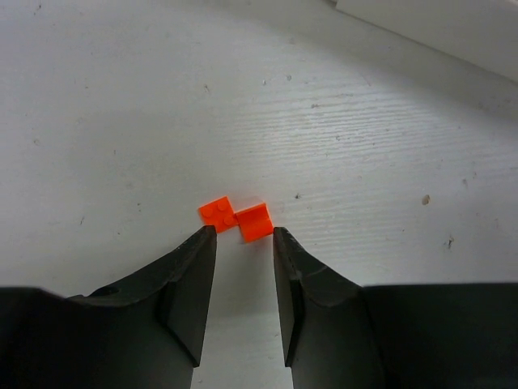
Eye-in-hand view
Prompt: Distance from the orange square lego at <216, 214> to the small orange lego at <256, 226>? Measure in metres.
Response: It comes to 0.021 metres.

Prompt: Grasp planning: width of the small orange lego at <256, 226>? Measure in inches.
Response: About 0.6 inches across.

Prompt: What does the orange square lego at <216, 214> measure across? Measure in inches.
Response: 0.6 inches or so.

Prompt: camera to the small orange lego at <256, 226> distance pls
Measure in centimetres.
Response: Depth: 16.1 centimetres.

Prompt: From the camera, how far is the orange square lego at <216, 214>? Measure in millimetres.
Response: Roughly 161 millimetres from the viewpoint.

